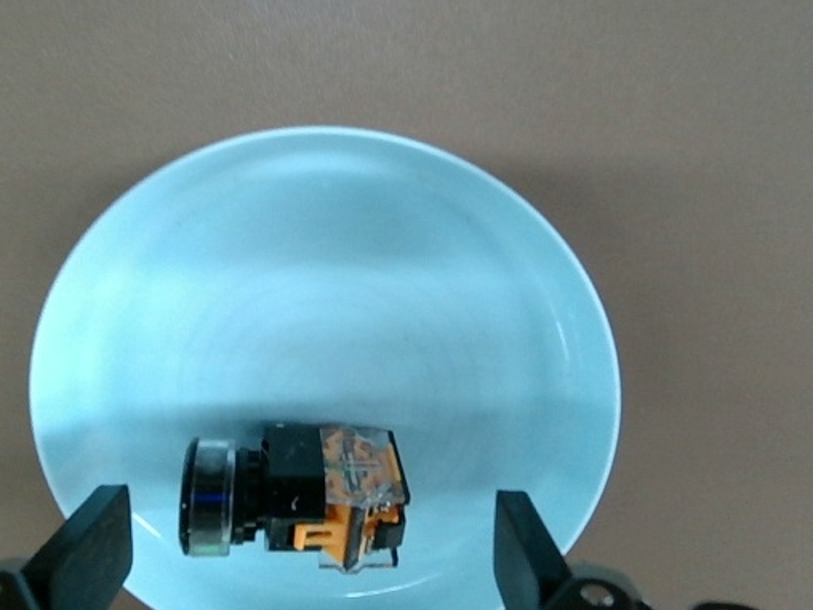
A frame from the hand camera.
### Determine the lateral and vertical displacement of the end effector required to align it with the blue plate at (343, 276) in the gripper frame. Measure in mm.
right 6; up 56

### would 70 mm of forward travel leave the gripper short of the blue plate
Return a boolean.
False

